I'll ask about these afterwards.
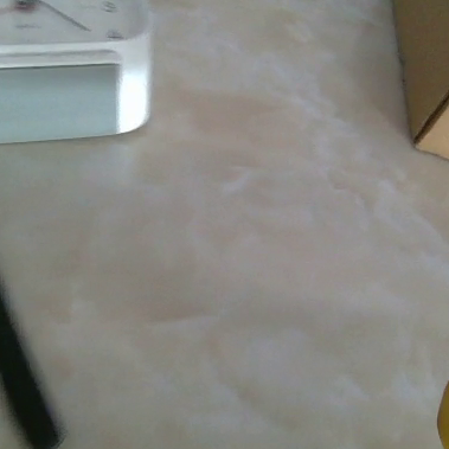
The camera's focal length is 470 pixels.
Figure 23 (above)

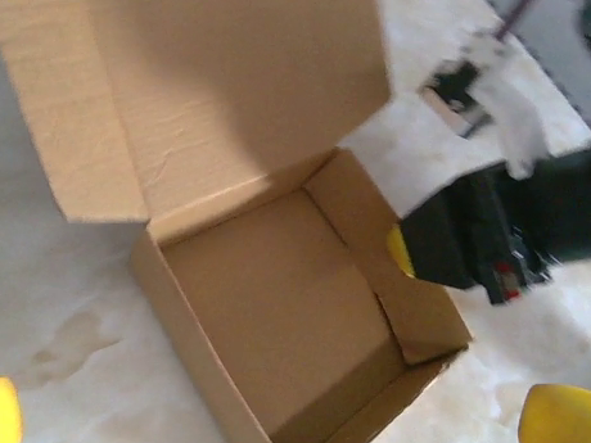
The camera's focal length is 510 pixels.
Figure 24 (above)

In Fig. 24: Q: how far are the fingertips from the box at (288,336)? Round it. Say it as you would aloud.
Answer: nine inches
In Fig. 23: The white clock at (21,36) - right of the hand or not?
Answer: no
